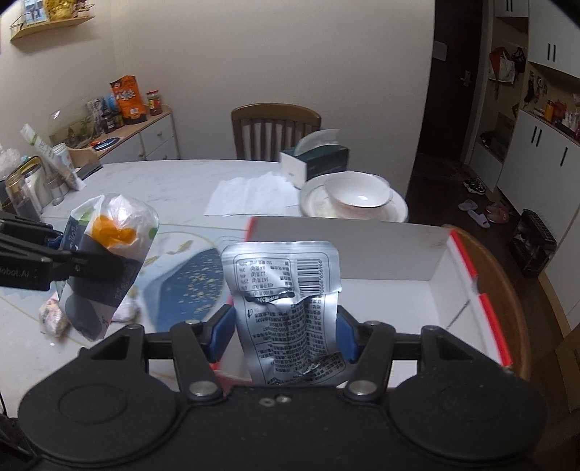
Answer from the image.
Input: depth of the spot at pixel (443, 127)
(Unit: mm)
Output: 2349 millimeters.
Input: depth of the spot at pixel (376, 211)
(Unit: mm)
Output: 411 millimeters.
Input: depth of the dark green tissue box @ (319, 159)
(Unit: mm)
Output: 565 millimeters.
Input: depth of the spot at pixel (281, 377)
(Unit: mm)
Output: 139 millimeters.
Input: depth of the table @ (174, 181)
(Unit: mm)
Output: 652 millimeters.
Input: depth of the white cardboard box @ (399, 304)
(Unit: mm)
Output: 363 millimeters.
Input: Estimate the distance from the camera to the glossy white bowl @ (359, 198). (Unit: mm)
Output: 463 millimeters.
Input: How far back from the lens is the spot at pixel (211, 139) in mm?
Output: 1341 millimeters.
